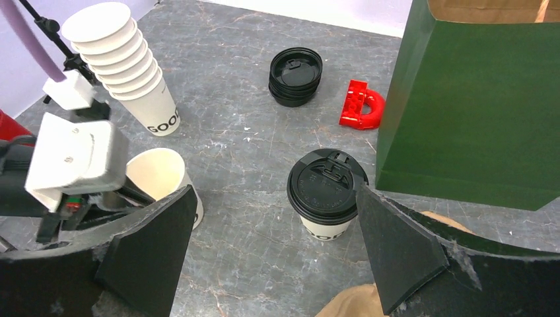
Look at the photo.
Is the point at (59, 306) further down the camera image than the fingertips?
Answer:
Yes
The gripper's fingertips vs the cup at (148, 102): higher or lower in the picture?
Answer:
Lower
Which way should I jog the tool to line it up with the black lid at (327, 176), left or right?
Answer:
Right
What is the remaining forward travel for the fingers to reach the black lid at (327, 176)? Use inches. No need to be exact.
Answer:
About 4 inches
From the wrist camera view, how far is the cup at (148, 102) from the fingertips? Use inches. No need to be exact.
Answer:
About 15 inches
